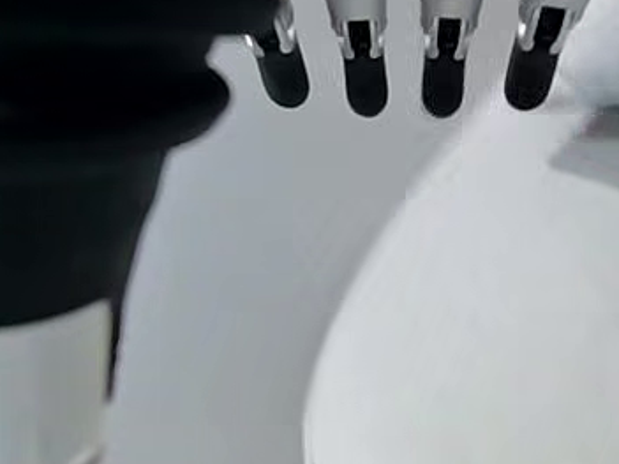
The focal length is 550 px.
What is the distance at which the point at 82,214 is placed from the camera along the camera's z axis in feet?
0.21

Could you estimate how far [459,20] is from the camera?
135 mm

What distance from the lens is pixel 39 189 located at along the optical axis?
6.0cm

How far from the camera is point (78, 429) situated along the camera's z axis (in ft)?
0.26

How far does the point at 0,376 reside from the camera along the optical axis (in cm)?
6.8

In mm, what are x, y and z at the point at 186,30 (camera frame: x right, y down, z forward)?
(-13, -21, 59)

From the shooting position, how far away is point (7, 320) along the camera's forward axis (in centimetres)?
6.9

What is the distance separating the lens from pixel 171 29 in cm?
5.8

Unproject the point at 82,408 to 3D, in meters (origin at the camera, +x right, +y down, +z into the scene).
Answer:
(-0.029, 0.022, 0.077)

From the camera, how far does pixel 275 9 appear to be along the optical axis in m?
0.07

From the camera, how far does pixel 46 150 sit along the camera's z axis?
5.8 cm

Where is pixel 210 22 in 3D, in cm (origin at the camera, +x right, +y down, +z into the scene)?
(-1.0, -2.2, 6.0)
